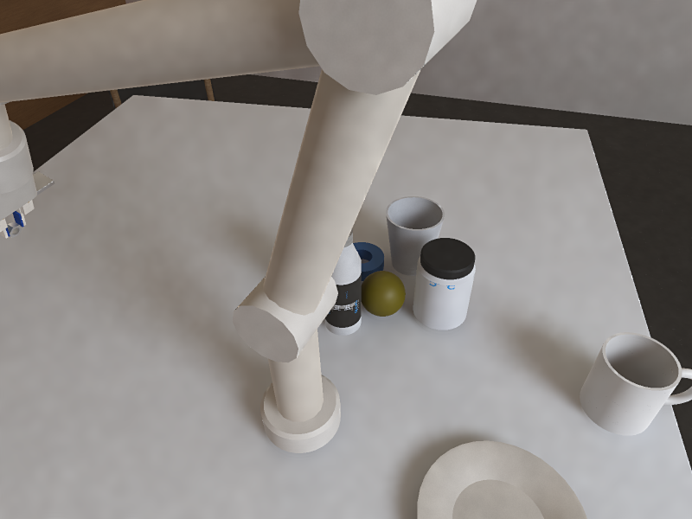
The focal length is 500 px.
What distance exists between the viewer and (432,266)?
598 mm

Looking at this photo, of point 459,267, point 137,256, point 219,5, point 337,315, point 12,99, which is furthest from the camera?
point 137,256

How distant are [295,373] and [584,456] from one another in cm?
31.9

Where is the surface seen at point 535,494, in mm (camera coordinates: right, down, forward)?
(185, 230, 491)

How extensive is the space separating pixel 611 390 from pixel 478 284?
0.245 m

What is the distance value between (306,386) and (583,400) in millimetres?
318

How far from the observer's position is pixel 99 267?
2.520 feet

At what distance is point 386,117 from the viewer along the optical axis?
0.271 meters

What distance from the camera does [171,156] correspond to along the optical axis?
1022 mm

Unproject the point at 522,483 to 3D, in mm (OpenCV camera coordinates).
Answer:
(176, 223, 499)

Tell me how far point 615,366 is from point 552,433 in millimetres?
113

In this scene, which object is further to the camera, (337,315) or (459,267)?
(337,315)

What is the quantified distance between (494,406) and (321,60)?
460 millimetres

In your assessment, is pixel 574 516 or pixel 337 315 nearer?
pixel 574 516

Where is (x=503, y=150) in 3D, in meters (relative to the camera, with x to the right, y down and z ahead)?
(0.320, -0.222, 1.017)

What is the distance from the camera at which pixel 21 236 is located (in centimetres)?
83.1

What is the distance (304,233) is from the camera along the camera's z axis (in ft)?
1.115

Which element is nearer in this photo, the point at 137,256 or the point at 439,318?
the point at 439,318

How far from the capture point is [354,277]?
0.597 meters

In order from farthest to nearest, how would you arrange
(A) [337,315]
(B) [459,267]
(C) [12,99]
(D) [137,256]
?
(D) [137,256] > (A) [337,315] > (B) [459,267] > (C) [12,99]

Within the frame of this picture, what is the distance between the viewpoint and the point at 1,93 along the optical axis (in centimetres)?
40.5

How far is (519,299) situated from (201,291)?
451 millimetres

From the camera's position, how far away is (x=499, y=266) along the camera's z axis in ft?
2.467
